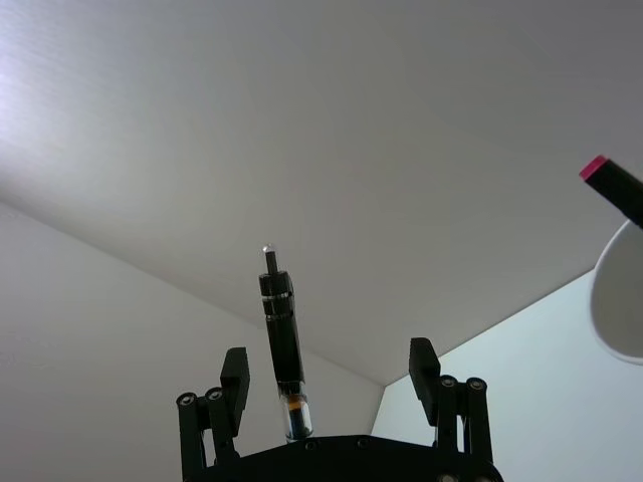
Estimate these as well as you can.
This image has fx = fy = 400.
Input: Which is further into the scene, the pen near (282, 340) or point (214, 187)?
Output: point (214, 187)
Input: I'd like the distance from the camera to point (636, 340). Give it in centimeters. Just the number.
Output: 18.4
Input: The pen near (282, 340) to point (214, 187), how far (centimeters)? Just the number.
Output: 41.3
